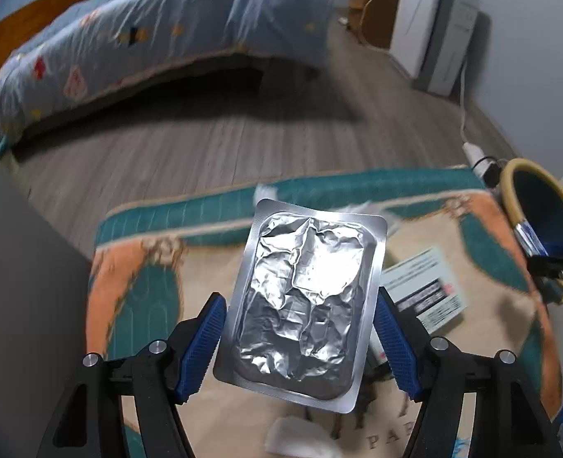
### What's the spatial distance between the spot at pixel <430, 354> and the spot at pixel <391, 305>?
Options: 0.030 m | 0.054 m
0.030 m

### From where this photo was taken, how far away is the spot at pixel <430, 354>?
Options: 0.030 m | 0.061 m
0.061 m

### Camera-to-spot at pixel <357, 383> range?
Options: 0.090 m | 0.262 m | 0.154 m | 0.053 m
0.090 m

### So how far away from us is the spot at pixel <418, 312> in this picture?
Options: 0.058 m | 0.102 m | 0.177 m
0.177 m

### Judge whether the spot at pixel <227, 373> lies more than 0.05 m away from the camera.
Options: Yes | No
Yes

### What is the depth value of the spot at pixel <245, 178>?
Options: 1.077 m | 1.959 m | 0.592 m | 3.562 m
0.592 m

